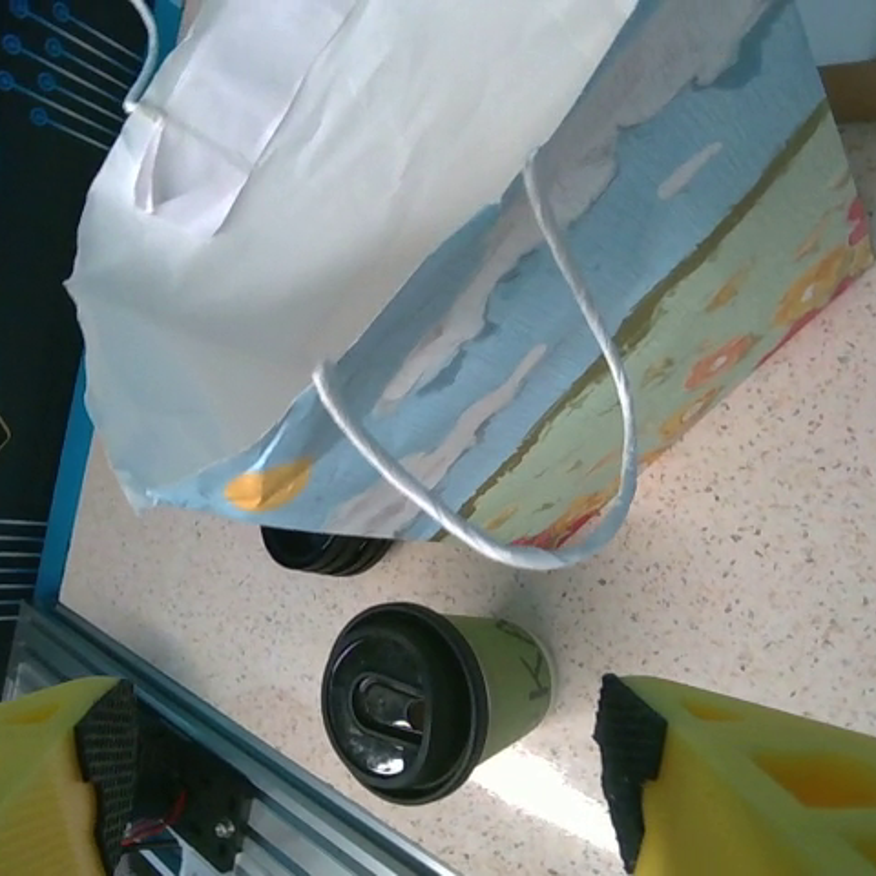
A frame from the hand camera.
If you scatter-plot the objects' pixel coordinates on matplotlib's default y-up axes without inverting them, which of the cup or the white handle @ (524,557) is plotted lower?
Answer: The white handle
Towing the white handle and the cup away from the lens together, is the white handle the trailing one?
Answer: Yes
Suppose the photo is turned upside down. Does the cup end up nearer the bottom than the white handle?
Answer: No
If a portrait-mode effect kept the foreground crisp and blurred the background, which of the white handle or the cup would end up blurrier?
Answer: The cup
